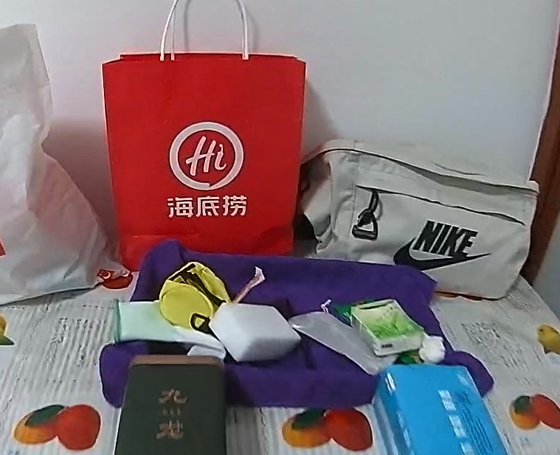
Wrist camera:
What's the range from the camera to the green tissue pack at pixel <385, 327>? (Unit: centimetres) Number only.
45.4
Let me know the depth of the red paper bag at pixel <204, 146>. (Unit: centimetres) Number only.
52.0
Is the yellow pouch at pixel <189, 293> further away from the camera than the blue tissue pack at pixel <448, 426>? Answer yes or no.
Yes.
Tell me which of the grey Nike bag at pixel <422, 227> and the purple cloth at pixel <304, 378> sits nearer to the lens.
purple cloth
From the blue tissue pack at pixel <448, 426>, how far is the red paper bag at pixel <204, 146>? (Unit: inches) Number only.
15.3
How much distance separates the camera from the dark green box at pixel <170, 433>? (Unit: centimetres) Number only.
28.0
